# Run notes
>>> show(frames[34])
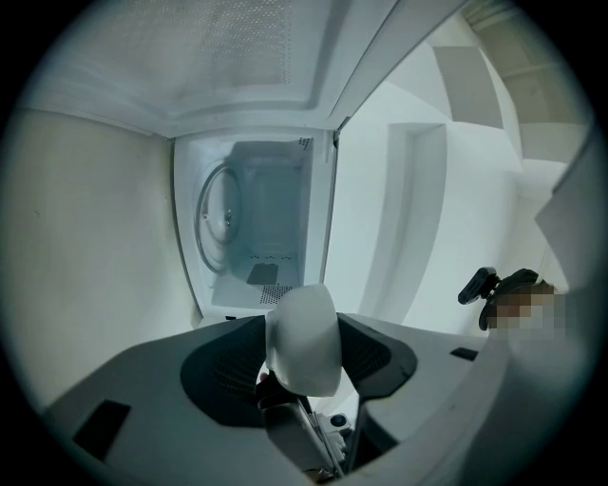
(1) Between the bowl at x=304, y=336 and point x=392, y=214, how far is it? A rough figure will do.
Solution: 23 in.
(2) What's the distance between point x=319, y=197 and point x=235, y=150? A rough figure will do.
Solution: 8 in.
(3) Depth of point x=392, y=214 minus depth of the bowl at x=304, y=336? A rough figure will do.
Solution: 17 in.
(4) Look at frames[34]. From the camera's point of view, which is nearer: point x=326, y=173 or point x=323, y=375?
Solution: Point x=323, y=375.
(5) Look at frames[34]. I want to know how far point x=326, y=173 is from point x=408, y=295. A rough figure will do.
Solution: 25 in.
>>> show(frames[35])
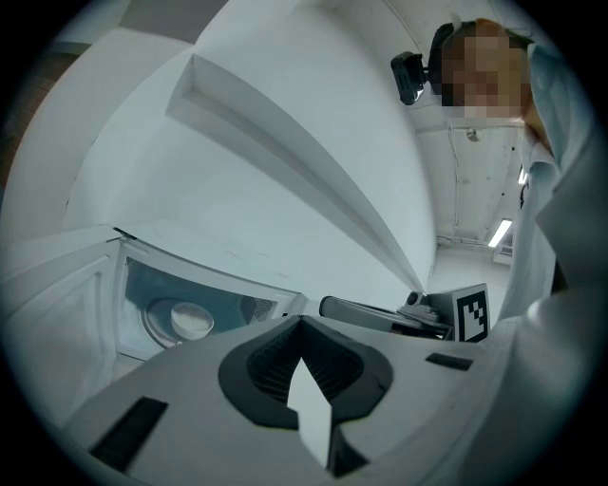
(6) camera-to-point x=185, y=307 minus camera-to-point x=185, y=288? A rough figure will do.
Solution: -4 in.
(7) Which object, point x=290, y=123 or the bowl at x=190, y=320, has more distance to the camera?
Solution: Point x=290, y=123.
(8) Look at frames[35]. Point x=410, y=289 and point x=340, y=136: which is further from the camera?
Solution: Point x=410, y=289.
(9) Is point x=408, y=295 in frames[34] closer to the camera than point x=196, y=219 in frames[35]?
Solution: No.
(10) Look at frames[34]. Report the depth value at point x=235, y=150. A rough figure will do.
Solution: 10 in.
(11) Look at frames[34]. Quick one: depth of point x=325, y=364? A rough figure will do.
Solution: 3 in.
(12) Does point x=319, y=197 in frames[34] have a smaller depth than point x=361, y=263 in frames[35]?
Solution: Yes.
